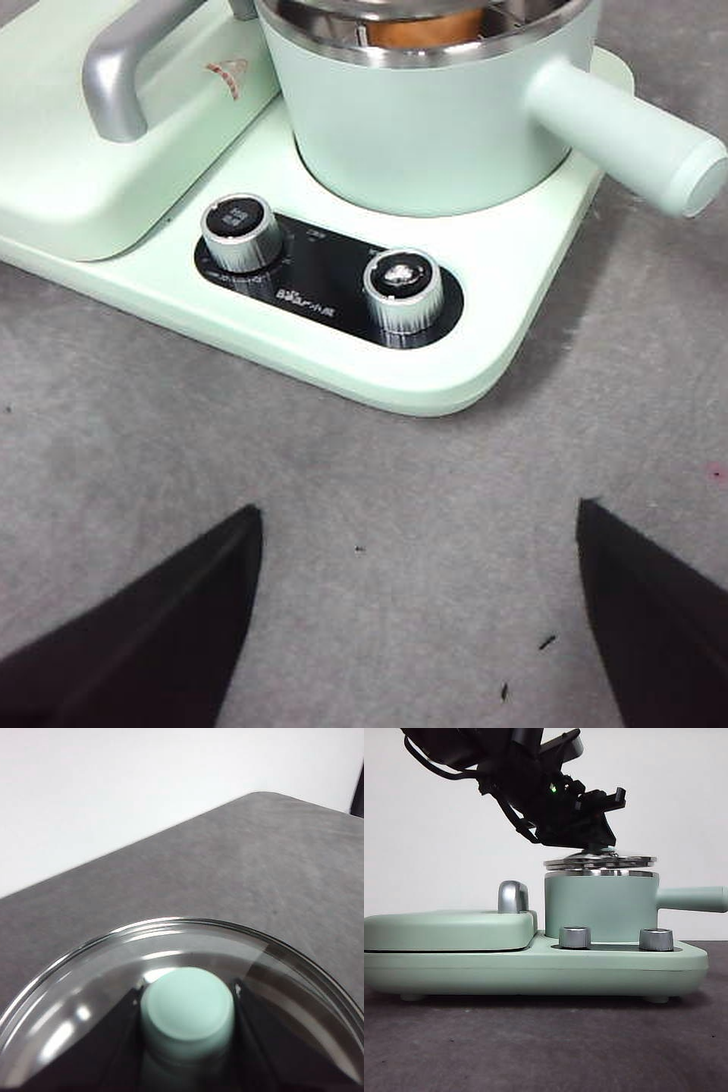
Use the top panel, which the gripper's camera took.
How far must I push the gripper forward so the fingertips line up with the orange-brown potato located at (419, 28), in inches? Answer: roughly 7.4 in
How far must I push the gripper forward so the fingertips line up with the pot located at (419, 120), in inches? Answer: roughly 7.8 in
